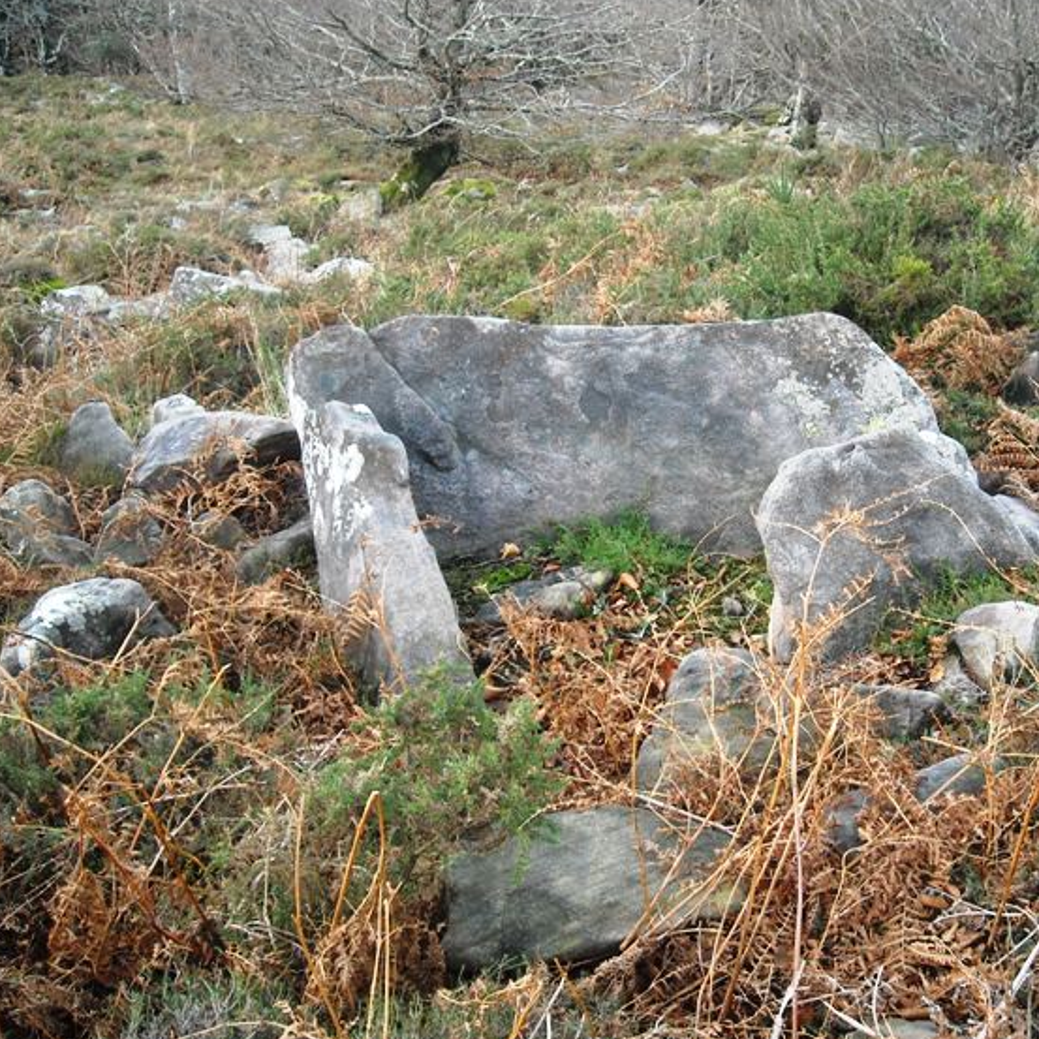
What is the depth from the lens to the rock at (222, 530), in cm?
485.0
